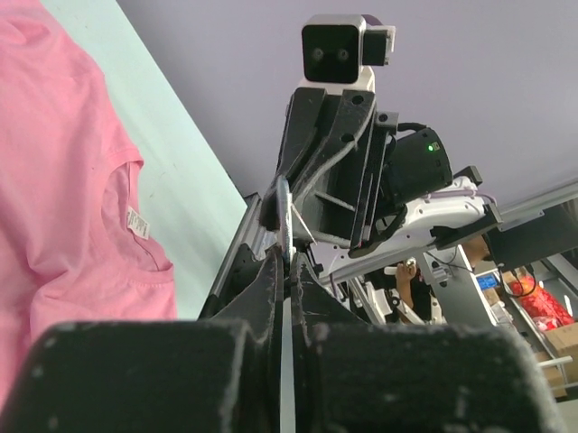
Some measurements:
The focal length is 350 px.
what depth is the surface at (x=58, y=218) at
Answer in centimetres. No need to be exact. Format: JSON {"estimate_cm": 34}
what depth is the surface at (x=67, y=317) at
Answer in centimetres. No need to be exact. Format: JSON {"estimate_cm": 30}
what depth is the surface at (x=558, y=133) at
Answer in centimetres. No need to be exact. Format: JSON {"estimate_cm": 72}
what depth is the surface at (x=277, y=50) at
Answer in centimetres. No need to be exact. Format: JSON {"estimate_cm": 70}
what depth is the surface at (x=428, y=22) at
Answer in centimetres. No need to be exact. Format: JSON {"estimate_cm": 65}
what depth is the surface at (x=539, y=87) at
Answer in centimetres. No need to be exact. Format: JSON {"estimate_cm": 68}
